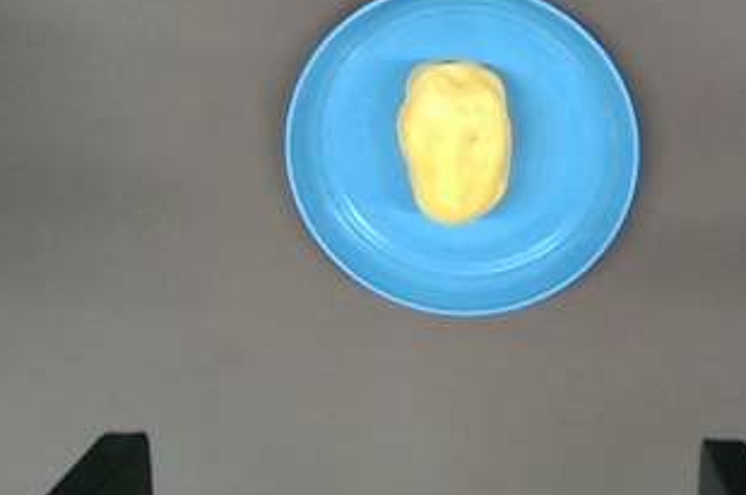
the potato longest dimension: 8.9 cm
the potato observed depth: 48.8 cm
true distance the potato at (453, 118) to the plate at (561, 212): 10.4 cm
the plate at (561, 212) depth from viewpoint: 55.2 cm
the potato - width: 5.9 cm
